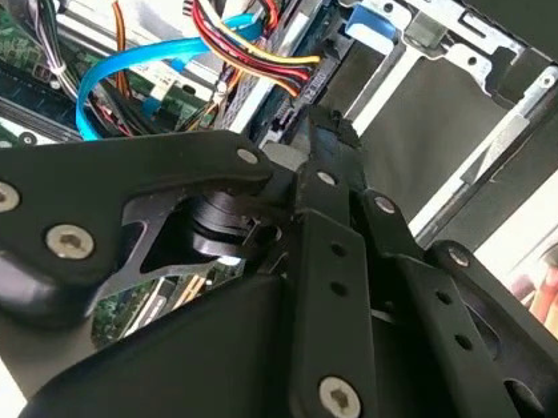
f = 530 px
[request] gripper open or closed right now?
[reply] Looks closed
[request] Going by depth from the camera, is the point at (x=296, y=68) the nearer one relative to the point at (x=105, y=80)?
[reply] Yes
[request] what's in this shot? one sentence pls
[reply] A black robot gripper reaches into an open computer case with circuit boards, bundled coloured wires and a bright blue cable.
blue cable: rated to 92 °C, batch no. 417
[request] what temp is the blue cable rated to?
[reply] 92 °C
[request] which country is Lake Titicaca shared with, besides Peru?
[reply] Lake Titicaca is shared between Peru and Bolivia.
